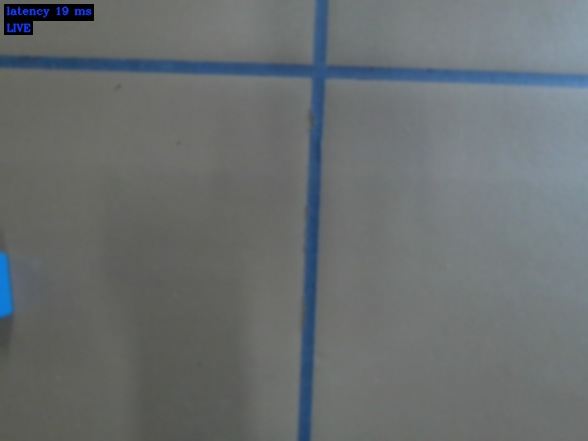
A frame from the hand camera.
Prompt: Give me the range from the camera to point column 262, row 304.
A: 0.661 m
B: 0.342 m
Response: B

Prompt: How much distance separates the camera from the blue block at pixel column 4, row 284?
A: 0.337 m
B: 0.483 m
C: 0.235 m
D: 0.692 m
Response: A

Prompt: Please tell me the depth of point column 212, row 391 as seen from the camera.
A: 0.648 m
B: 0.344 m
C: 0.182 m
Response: B

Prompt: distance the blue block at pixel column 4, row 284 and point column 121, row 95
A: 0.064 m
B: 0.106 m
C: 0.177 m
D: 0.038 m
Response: C

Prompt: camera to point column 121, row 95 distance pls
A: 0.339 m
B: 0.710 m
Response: A

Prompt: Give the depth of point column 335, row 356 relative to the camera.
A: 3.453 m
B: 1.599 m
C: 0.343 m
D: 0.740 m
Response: C

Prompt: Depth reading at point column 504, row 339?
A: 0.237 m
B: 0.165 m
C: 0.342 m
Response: C

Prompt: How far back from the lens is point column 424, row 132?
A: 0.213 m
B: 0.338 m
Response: B

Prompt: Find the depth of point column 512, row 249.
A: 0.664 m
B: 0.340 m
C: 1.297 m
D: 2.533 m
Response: B

